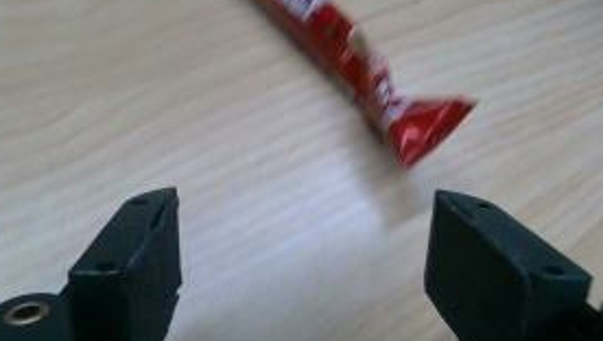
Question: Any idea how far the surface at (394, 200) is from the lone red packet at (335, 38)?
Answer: 6.5 cm

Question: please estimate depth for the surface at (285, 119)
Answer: 16.4 cm

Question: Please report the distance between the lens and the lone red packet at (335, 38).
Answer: 17.7 cm

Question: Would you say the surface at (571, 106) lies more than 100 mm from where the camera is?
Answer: yes

